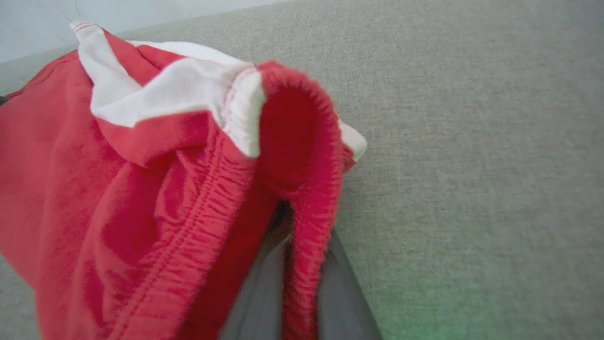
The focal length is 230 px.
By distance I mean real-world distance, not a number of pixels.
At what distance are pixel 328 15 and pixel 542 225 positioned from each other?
0.195m

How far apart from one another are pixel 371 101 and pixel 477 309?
0.335ft

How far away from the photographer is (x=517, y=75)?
124mm

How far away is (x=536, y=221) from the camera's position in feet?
0.283

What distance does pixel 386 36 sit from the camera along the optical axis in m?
0.160

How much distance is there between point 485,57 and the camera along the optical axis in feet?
0.443

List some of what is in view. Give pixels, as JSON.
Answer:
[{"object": "waistband", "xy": [302, 156]}]

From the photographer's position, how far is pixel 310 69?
15.1 cm

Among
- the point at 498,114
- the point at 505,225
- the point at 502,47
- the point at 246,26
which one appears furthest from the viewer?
the point at 246,26

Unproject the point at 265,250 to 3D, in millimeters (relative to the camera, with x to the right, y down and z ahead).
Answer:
(-10, 25, 70)

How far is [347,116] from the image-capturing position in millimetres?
125

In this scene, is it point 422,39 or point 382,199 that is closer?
point 382,199

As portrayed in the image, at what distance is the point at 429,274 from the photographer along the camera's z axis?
0.084 meters

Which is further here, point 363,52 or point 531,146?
point 363,52

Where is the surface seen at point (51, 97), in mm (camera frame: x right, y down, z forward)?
(-197, -56, 177)

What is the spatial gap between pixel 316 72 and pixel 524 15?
0.158 meters

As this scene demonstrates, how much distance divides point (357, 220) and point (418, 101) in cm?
7.5

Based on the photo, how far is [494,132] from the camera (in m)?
0.108
